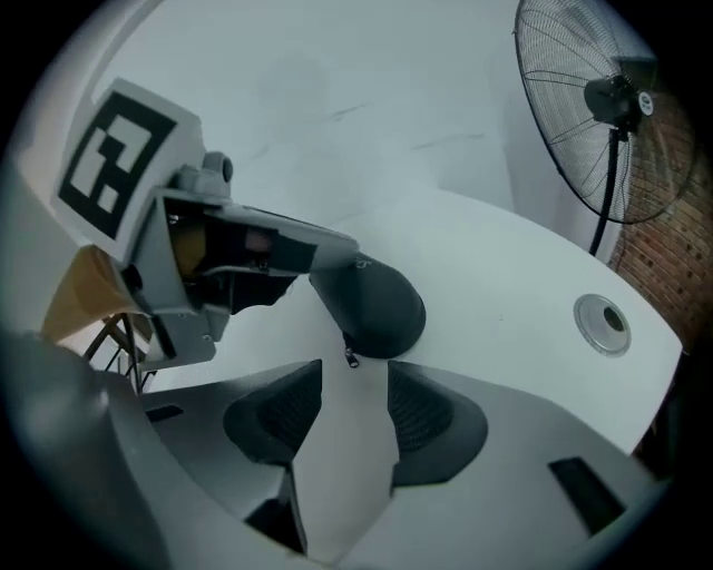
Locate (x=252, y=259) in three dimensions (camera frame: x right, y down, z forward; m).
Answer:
(-0.055, -0.011, 0.080)

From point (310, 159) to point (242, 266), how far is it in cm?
45.7

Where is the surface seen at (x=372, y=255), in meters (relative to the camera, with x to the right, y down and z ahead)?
(0.029, -0.043, 0.282)

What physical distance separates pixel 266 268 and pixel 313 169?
0.451m

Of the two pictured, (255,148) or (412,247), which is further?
(255,148)

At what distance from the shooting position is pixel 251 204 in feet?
1.458

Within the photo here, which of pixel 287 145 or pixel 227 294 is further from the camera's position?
pixel 287 145

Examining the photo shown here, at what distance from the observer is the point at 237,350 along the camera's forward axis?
0.215 metres

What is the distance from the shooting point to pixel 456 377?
0.213 feet

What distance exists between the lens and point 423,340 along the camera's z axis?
5.46 inches

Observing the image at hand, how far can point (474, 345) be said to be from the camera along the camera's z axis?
4.54 inches

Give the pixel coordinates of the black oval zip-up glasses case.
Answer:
(379, 307)

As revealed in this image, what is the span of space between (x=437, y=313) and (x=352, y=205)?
0.421m

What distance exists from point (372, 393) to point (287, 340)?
5.10 inches

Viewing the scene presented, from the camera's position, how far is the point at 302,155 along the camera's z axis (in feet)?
1.265

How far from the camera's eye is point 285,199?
451mm

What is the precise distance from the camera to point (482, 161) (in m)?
0.396

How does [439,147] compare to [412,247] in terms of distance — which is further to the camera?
[439,147]
